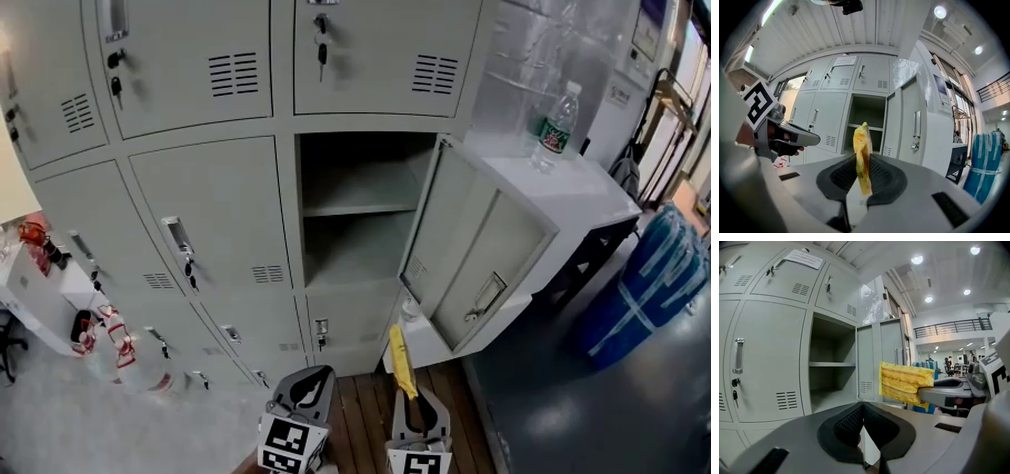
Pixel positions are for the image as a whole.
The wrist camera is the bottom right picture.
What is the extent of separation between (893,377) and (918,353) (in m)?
7.160

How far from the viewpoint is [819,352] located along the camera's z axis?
64.8 centimetres

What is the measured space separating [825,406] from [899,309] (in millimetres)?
6394

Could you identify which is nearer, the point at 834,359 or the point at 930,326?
the point at 834,359

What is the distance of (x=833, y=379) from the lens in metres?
0.713

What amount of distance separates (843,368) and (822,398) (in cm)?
26.2

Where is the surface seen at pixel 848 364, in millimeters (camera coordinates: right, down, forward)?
(-91, 40, 459)

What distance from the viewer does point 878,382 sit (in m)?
0.374

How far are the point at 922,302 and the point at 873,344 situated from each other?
6913mm

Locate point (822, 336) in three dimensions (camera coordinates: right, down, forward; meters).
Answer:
(-0.335, -0.172, 0.596)

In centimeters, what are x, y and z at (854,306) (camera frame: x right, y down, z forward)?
(-6.3, -32.2, 46.0)

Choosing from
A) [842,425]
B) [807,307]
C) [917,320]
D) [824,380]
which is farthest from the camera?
[917,320]

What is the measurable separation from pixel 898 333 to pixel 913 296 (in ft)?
20.081

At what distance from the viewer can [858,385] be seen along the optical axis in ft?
1.393

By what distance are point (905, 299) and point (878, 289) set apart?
3.853 metres

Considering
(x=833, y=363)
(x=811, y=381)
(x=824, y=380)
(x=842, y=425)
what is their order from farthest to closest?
(x=824, y=380) → (x=811, y=381) → (x=833, y=363) → (x=842, y=425)

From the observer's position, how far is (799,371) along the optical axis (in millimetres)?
228

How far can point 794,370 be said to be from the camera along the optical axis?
8.50 inches

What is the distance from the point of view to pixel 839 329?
477 millimetres

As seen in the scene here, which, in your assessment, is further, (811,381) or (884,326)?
(811,381)

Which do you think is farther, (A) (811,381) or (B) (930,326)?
(B) (930,326)

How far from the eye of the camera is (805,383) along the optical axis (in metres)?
0.238

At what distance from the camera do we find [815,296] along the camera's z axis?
28.1 centimetres
